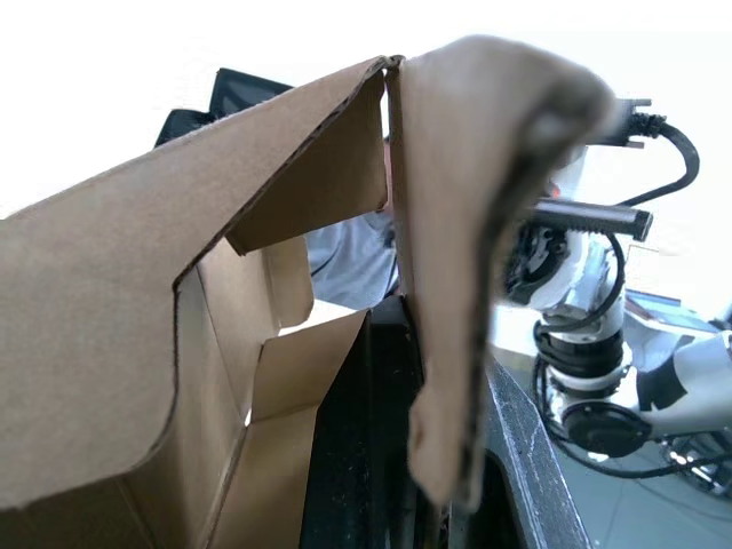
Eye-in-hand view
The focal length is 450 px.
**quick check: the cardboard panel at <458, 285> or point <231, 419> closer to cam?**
The cardboard panel at <458, 285> is nearer the lens.

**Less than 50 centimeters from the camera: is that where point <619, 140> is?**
yes

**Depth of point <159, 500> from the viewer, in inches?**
Close to 3.0 inches.

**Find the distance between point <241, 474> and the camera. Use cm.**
Around 10.8 centimeters.

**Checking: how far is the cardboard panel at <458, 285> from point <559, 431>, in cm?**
36.7 centimeters or so.

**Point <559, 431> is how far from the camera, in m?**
It's about 0.373 meters away.

